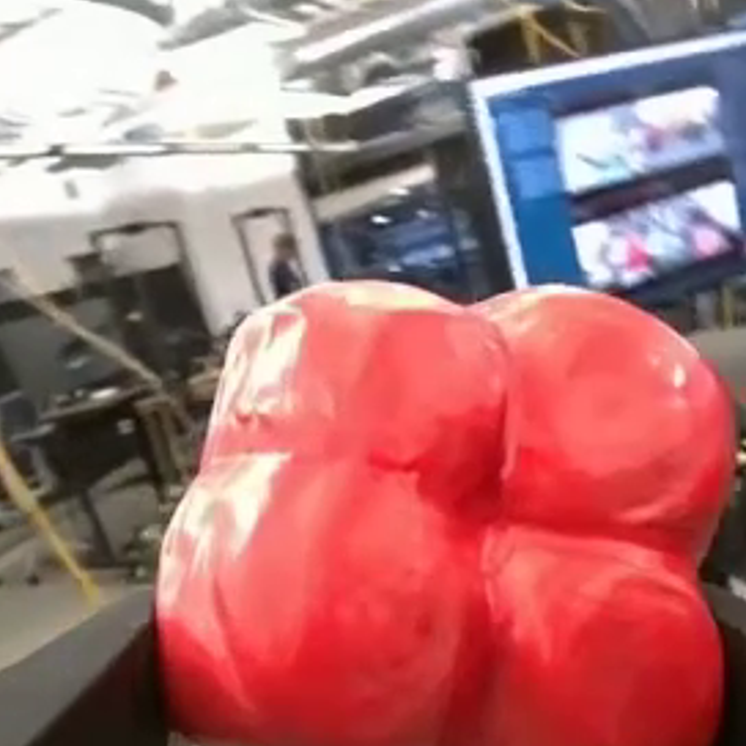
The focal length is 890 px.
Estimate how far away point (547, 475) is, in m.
0.09
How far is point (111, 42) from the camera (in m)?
5.16
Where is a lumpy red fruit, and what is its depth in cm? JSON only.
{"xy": [440, 634], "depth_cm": 8.7}
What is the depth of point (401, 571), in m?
0.09
